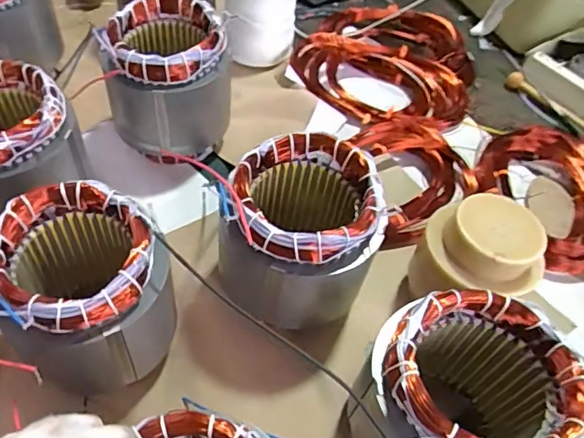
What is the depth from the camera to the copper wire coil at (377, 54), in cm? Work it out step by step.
Opposite edges: (290, 61), (474, 69)
Real size across the line of sight ≈ 28.6 cm
Apparent size = √((474 - 290)² + (69 - 61)²) = 184 px
Focal length ≈ 510 px
Depth = focal length × real size / apparent size = 510 × 28.6 / 184 = 79.3 cm
